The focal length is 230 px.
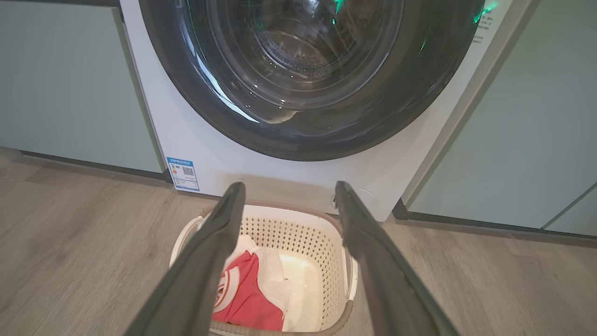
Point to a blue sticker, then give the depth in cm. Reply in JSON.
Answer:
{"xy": [182, 172], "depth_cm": 59.8}

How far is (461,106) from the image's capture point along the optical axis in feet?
1.375

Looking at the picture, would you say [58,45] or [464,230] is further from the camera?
[464,230]

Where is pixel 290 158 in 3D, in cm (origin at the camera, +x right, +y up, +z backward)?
(-1.5, 0.5, -47.2)

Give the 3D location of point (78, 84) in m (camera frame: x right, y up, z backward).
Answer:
(-0.460, 0.160, -0.462)

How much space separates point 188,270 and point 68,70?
0.614 meters

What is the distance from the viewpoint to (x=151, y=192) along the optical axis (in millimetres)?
671

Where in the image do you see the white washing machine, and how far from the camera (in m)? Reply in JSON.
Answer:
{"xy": [210, 154], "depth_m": 0.546}

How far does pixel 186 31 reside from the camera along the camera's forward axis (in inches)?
14.43

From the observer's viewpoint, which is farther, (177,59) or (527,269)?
(527,269)

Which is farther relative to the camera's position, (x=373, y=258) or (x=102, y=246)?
(x=102, y=246)

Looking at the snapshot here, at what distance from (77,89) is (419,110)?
68.0cm

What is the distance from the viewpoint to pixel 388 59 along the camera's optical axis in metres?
0.359

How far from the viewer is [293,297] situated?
0.480 meters

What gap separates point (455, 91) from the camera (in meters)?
0.393

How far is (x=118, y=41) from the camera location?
40.0cm

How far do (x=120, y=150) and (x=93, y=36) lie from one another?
280mm

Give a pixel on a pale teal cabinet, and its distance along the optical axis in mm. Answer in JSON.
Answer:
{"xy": [60, 84], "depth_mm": 465}

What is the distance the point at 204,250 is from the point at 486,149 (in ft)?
1.894

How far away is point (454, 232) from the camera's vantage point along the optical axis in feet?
2.236
